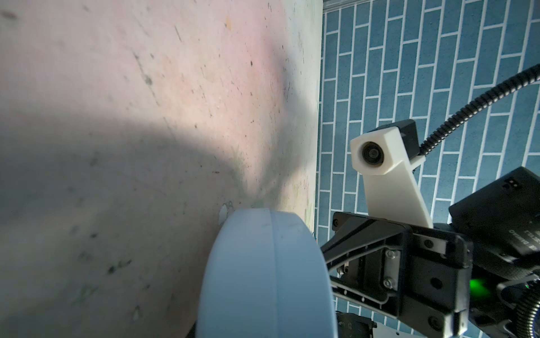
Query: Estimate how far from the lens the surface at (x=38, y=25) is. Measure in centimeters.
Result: Depth: 4.3cm.
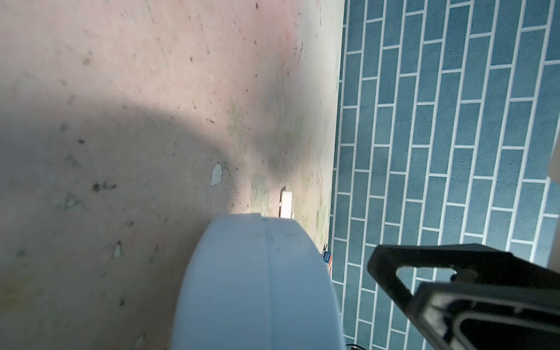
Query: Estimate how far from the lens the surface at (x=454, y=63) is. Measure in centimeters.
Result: Depth: 58.4cm.
